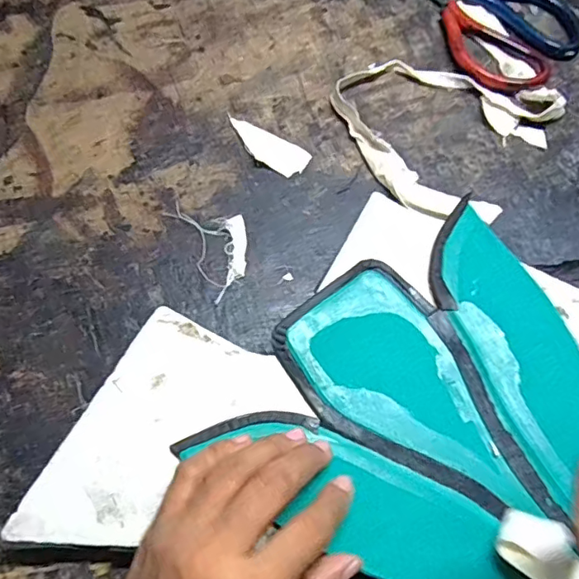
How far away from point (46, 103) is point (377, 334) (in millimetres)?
304

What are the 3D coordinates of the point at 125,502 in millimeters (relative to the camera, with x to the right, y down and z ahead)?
(-86, 111, 277)

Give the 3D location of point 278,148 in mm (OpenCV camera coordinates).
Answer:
(-8, -103, 388)

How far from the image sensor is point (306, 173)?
38.5 cm

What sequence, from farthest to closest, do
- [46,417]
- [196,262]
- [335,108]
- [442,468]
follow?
[335,108] → [196,262] → [46,417] → [442,468]

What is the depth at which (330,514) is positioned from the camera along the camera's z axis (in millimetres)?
245

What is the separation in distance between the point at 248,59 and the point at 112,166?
14.0cm

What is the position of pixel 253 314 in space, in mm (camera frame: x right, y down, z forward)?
(-23, 16, 342)

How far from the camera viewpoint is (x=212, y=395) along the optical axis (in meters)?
0.30

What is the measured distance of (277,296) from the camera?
1.139 feet

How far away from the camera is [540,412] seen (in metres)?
0.28

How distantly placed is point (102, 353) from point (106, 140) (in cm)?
16.3

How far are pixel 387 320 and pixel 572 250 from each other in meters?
0.15

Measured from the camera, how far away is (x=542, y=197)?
0.38 meters

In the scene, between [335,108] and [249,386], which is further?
[335,108]

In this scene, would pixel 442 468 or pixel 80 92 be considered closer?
pixel 442 468

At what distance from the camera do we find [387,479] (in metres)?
0.28

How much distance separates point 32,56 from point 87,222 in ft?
0.53

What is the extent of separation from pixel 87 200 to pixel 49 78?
0.12 metres

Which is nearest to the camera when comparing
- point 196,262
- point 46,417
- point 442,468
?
point 442,468

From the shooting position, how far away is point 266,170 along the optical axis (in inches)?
15.10

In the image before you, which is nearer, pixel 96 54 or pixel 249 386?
pixel 249 386

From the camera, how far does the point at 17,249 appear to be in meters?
0.36
